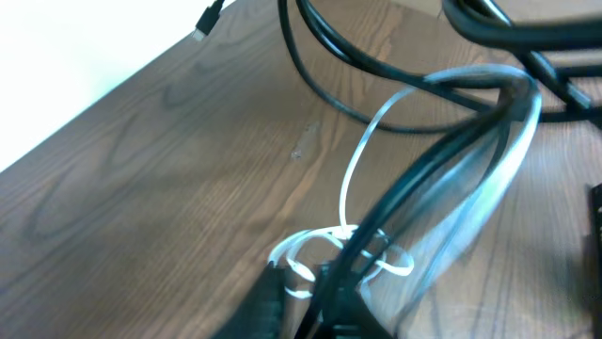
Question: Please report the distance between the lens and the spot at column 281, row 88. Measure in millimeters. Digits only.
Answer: 527

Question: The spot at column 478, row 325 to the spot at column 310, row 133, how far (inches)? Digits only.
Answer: 12.9

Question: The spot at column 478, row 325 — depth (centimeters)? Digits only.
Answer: 34.7

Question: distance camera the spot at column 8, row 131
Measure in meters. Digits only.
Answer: 0.372

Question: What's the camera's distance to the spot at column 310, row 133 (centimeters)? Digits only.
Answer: 47.8

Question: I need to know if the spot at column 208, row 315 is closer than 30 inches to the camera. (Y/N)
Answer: Y.

